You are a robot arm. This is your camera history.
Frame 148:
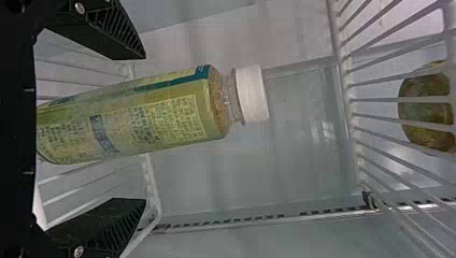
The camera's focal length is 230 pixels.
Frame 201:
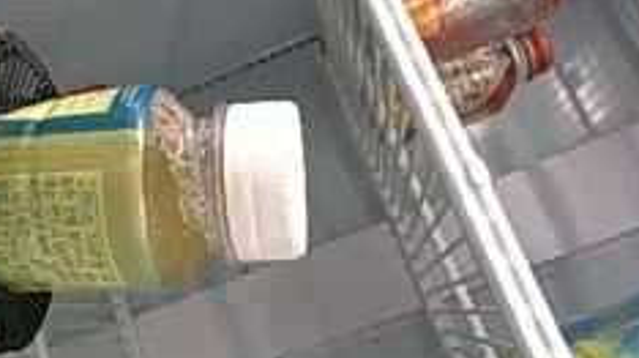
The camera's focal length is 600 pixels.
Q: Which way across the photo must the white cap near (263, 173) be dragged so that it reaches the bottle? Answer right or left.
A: Left
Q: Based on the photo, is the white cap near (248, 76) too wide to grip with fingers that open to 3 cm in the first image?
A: No
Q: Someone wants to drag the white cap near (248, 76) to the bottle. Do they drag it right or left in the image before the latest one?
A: Left
